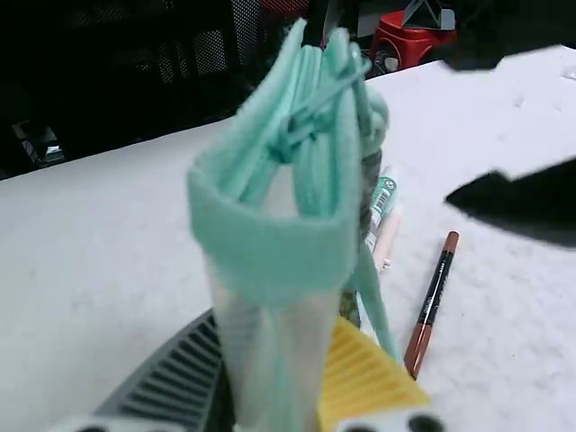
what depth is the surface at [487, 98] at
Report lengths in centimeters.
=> roughly 51.9 cm
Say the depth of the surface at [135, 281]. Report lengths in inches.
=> roughly 13.9 in
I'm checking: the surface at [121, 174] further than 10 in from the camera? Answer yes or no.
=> yes
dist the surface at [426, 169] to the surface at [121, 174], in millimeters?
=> roughly 340 mm
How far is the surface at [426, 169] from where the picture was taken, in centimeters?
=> roughly 43.0 cm
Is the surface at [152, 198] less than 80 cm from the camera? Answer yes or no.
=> yes
